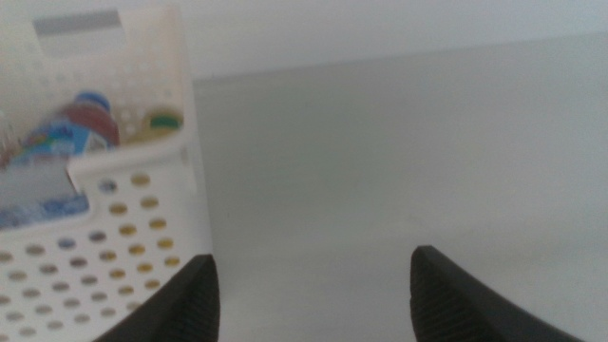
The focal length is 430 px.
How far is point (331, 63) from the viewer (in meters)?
0.610

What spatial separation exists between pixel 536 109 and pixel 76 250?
0.493 metres

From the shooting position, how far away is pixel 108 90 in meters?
0.422

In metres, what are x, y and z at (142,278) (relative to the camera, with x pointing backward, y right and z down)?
(-0.234, -0.087, 0.058)

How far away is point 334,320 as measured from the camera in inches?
11.18

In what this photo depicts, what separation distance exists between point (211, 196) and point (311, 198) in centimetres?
9.4

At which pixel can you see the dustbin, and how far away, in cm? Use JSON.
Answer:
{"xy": [113, 237], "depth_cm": 21.1}

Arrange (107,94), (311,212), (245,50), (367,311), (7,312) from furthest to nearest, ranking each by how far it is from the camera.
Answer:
(245,50) → (107,94) → (311,212) → (367,311) → (7,312)

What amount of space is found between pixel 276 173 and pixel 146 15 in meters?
0.187

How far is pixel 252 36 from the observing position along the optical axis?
0.580m

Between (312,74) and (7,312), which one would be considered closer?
(7,312)

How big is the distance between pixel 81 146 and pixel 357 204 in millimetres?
225

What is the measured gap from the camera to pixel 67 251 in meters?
0.208

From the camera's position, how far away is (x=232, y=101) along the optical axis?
575 mm

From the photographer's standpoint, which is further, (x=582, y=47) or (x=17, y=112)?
(x=582, y=47)

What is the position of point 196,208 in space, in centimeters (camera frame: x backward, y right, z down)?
(-22.1, -5.5, 1.9)

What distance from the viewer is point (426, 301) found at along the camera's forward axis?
0.345 feet

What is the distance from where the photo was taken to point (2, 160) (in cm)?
38.0
